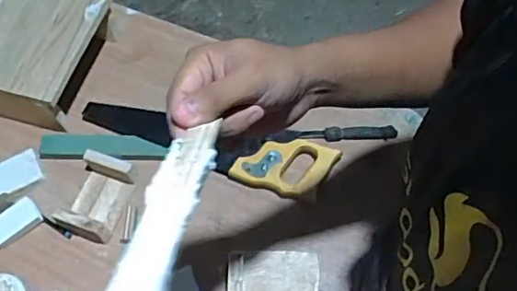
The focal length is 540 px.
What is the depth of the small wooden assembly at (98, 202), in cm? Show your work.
Edge pixels: (115, 157), (77, 235)
Real size: about 13.0 cm
Size in pixels = sqrt((115 - 77)^2 + (235 - 157)^2) = 87 px
Depth = focal length * real size / size in pixels = 540 * 13.0 / 87 = 80.7 cm
